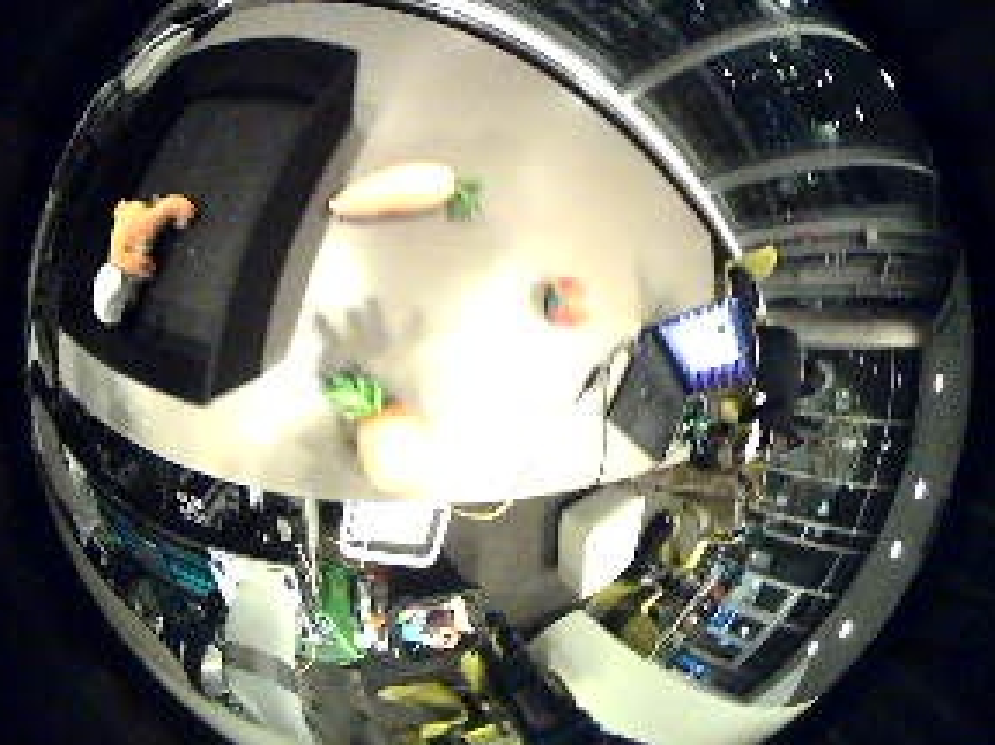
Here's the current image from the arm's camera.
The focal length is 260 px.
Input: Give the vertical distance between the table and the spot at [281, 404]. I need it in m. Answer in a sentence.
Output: Its height is 0.00 meters.
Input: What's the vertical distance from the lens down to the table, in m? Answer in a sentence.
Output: It's 0.36 meters up.
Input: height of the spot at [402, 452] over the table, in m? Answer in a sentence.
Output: It's 0.08 meters up.
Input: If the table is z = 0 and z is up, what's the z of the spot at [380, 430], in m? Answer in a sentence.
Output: Its height is 0.08 meters.
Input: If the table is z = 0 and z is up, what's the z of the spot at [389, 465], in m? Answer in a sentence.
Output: It's 0.08 meters up.
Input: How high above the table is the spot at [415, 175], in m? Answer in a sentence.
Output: Its height is 0.06 meters.
